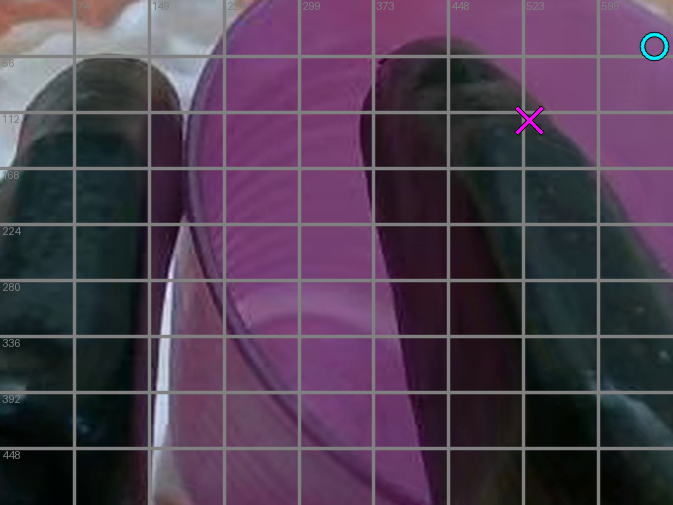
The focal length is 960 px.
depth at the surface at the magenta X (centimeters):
8
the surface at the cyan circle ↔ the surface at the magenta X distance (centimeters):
7
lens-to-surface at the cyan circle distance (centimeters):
14
